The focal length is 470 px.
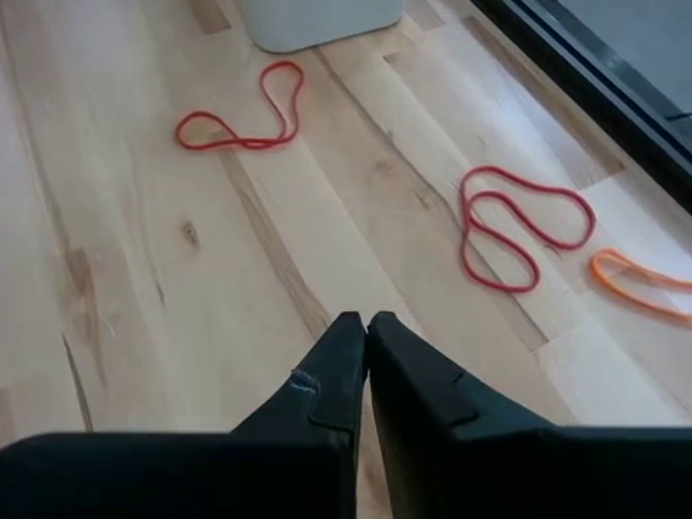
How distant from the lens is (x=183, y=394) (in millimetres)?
236

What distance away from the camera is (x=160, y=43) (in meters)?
0.355

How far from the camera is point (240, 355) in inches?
9.69

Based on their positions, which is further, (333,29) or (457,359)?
(333,29)

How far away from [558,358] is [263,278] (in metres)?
0.164

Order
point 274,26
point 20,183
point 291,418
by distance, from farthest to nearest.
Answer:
point 274,26, point 20,183, point 291,418

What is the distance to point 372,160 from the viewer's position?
0.306 metres

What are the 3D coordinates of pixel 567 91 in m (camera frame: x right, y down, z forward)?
(0.156, -0.118, 0.334)

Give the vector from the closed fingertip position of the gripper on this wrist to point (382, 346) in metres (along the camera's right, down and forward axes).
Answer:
(0.001, -0.002, -0.023)

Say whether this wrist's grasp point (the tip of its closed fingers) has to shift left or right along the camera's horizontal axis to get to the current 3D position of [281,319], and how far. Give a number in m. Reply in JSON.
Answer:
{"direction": "left", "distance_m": 0.041}

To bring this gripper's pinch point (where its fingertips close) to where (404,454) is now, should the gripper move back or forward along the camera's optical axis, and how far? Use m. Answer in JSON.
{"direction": "back", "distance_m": 0.032}

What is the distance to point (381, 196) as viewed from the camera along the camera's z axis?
0.294 meters

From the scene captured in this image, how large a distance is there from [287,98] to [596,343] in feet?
0.813

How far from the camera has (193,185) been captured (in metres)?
0.295

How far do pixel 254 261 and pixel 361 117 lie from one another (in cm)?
12.8

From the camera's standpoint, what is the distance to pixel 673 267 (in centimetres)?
27.4

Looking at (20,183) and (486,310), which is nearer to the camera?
(486,310)

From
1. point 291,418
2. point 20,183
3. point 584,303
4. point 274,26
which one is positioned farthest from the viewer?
point 274,26

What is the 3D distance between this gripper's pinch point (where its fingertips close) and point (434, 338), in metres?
0.151

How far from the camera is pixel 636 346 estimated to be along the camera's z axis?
0.253 metres

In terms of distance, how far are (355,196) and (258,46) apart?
0.156 meters

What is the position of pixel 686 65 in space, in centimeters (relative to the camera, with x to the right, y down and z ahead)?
(112.5, -64.1, 157.6)

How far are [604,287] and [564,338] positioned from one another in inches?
1.62

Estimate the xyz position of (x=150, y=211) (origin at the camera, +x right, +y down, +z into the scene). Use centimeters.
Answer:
(-12.1, -3.0, 28.6)

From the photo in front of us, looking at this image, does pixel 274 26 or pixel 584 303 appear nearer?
pixel 584 303

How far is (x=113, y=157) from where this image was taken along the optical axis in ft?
0.999

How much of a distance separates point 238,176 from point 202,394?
0.137m
